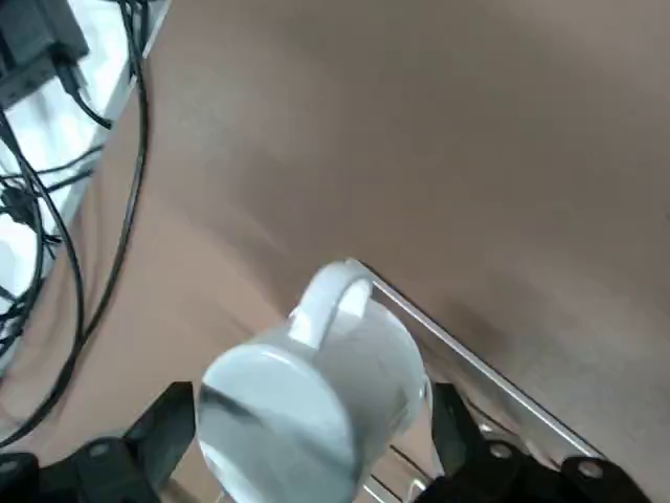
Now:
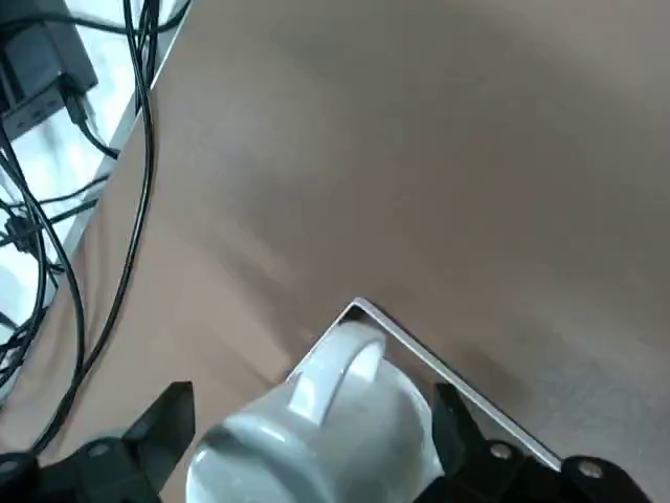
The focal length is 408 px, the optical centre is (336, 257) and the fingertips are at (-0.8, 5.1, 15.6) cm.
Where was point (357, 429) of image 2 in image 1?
[354, 355]
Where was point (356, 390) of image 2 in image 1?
[349, 324]
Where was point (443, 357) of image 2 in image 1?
[429, 312]
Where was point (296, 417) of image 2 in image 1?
[297, 344]
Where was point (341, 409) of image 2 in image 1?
[338, 340]
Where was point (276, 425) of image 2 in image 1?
[280, 351]
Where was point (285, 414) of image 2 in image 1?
[287, 341]
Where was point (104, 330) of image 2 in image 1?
[103, 294]
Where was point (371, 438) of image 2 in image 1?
[368, 364]
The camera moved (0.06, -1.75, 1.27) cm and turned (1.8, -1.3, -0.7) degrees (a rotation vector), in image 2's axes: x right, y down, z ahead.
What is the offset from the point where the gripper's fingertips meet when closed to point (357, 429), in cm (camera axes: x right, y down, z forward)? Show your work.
Same point in image 1: (354, 355)
Lens distortion: small
Without the rotation = (354, 355) rotated by (-1.8, 1.3, 0.7) degrees = (362, 369)
Shift in y = 369 − 429 = -60 px
Pixels from centre = 369 − 257 = 112 px
Depth = (focal length × move down − pixels from centre × move ahead) / shift = (408 × (-1.75) − 112 × 1.27) / (-60) = (-714 − 142.24) / (-60) = -856.24 / (-60) = 14.3 cm
Right of the camera = (x − centre x) × depth / focal length = (357 − 336) × 14.3 / 408 = 0.7 cm
Down from the camera = (y − centre y) × depth / focal length = (429 − 257) × 14.3 / 408 = 6.0 cm
Offset = (right, down, depth) − fingertips = (0.7, 6.0, 14.3) − (-0.8, 5.1, 15.6) = (1.5, 0.9, -1.3) cm
Is that point where the fingertips would close? yes
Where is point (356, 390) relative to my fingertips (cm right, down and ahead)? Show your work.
Same point in image 1: (349, 324)
Lens distortion: small
Without the rotation = (349, 324) rotated by (-1.8, 1.3, 0.7) degrees = (357, 338)
Shift in y = 338 − 390 = -52 px
Pixels from centre = 338 − 257 = 81 px
Depth = (focal length × move down − pixels from centre × move ahead) / shift = (408 × (-1.75) − 81 × 1.27) / (-52) = (-714 − 102.87) / (-52) = -816.87 / (-52) = 15.7 cm
Right of the camera = (x − centre x) × depth / focal length = (356 − 336) × 15.7 / 408 = 0.8 cm
Down from the camera = (y − centre y) × depth / focal length = (390 − 257) × 15.7 / 408 = 5.1 cm
Offset = (right, down, depth) − fingertips = (0.8, 5.1, 15.7) − (-0.8, 5.1, 15.6) = (1.6, 0.0, 0.1) cm
Is that point where the fingertips would close? yes
